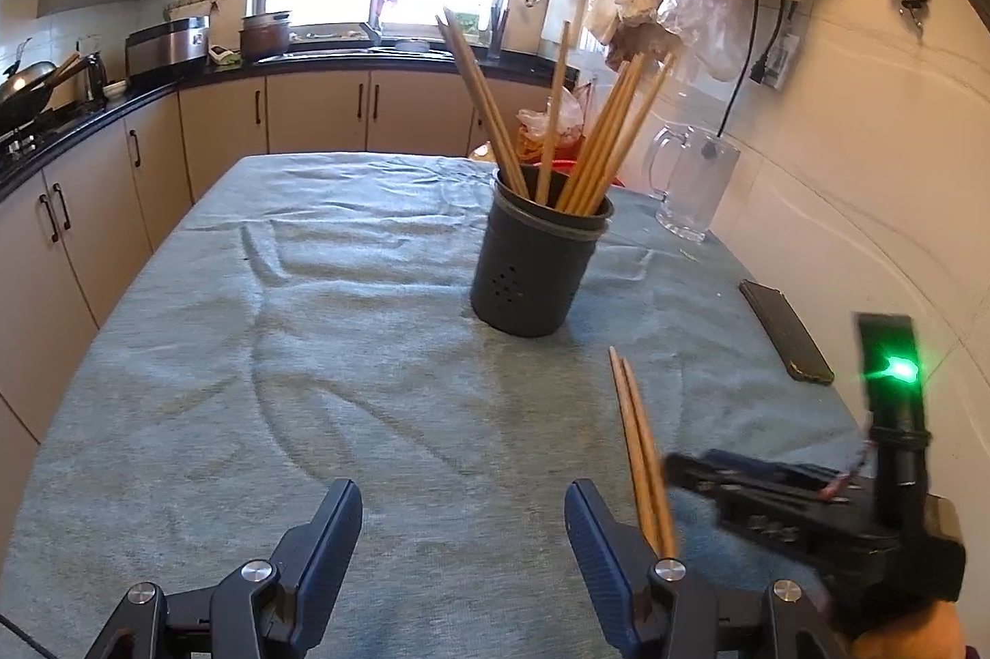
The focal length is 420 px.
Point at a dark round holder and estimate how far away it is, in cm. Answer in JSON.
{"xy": [534, 258], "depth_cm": 24.9}
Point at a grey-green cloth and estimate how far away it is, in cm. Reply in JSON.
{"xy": [302, 338], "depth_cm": 26.1}
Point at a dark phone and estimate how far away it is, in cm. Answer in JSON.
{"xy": [792, 341], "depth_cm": 36.1}
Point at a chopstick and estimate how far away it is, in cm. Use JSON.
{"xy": [549, 150], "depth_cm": 25.1}
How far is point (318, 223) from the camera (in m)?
0.365
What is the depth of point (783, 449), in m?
0.263
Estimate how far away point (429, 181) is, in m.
0.467
